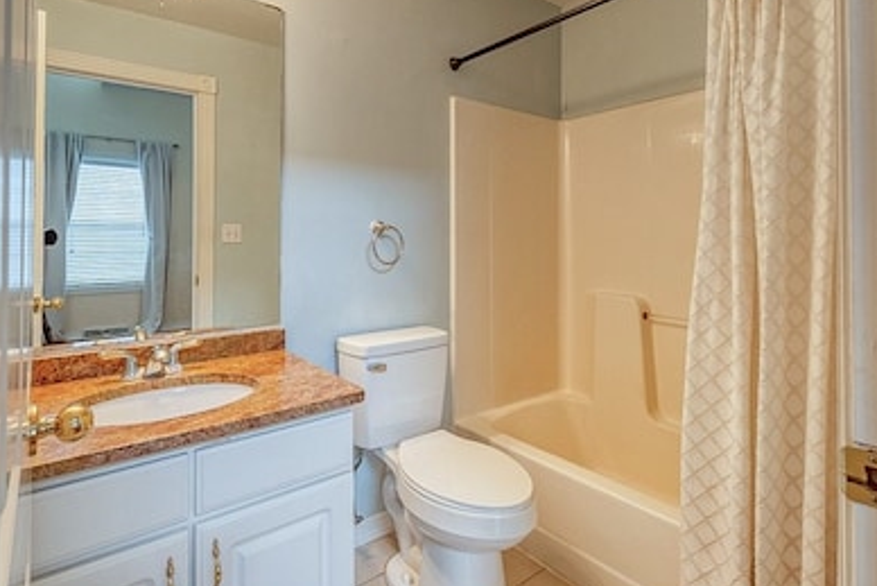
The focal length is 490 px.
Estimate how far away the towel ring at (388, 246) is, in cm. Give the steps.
Opposite edges: (386, 221), (386, 273)
Actual size ≈ 20.4 cm
Size in pixels = 273 - 221 = 52 px
Distance from the camera = focal length * actual size / size in pixels = 490 * 20.4 / 52 = 192.2 cm
